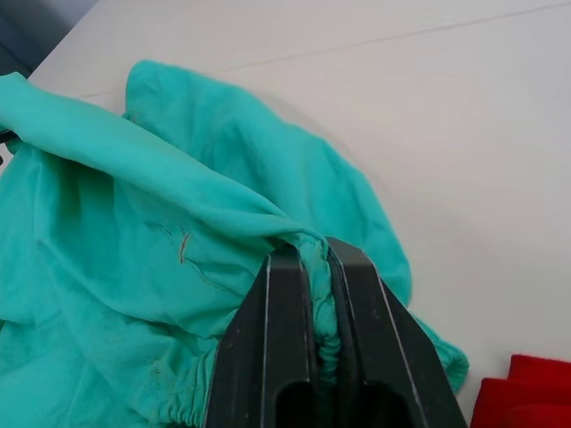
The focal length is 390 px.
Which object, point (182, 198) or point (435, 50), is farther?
point (435, 50)

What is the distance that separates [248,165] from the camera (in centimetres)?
15.7

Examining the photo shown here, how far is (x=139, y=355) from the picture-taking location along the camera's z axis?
0.392ft

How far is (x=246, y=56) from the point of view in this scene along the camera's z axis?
12.75 inches

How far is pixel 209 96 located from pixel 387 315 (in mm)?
198

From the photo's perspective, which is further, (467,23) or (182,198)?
(467,23)

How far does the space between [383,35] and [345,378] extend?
23.7 cm

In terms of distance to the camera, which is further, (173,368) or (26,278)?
(26,278)

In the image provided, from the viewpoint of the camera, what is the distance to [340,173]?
0.156 meters

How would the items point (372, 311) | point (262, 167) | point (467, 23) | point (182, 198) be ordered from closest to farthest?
point (372, 311), point (182, 198), point (262, 167), point (467, 23)

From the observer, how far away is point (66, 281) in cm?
16.7

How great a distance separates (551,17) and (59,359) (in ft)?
0.881

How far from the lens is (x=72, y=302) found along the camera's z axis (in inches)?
6.26

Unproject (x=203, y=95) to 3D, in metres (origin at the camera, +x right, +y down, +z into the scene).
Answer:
(-0.049, -0.071, 0.237)

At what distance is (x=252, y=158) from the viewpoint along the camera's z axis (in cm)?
15.5

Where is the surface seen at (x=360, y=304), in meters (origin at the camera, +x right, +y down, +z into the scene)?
(0.013, 0.015, 0.066)

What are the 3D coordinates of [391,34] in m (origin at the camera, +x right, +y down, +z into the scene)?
(0.066, -0.111, 0.243)

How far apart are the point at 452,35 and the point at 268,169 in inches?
5.68

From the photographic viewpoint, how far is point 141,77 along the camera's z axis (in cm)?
27.6

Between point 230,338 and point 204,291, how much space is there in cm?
5.3

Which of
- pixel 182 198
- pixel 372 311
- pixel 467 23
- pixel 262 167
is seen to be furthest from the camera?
pixel 467 23

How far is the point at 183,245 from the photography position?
12.9 cm
